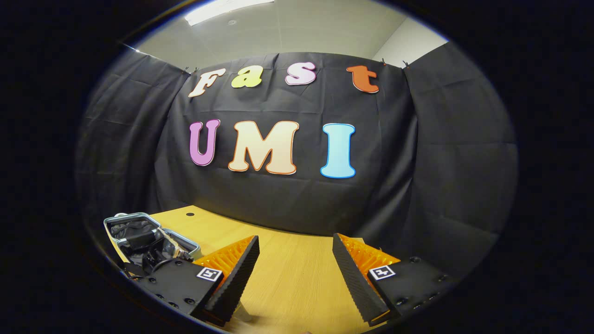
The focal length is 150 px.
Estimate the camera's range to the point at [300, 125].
approximately 724mm
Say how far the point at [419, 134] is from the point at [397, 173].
approximately 299mm
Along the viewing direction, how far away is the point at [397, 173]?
approximately 668mm
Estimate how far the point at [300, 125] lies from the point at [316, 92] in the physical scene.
approximately 245mm
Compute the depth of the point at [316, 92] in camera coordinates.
approximately 713mm
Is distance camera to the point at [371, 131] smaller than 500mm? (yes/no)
no
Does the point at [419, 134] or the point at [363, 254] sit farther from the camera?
the point at [419, 134]
